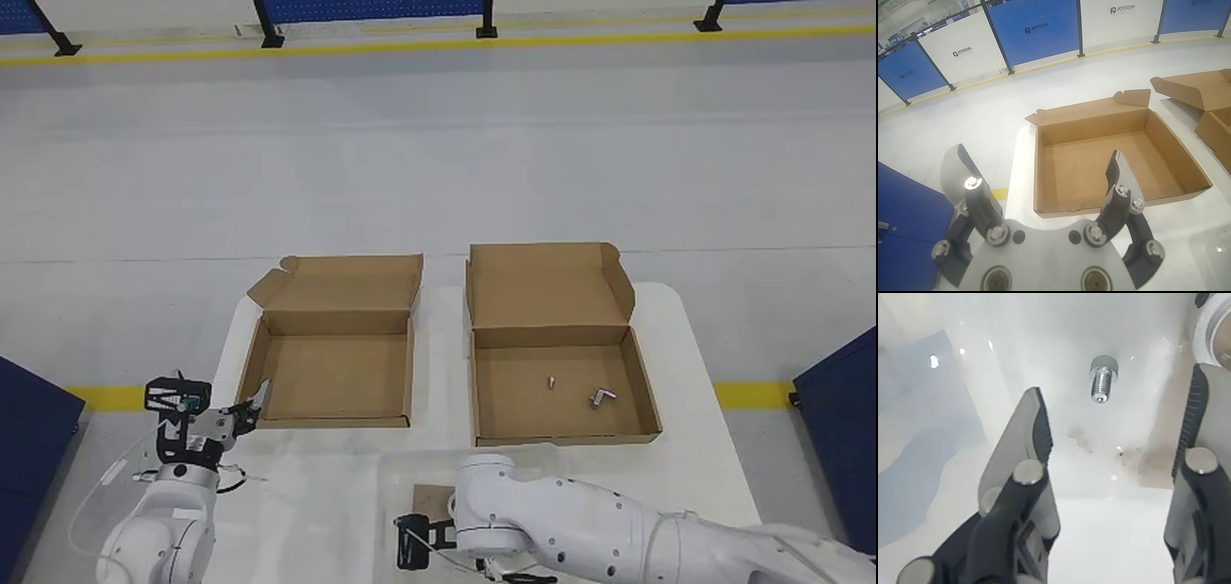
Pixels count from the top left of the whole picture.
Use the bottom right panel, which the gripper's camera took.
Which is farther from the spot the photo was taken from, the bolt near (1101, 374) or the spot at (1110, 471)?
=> spot at (1110, 471)
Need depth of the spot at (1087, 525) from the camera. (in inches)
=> 10.7
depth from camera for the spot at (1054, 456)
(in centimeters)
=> 20.1
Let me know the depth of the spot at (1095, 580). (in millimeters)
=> 375
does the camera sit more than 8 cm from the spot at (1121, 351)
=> Yes.
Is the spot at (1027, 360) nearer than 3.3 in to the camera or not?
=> No.
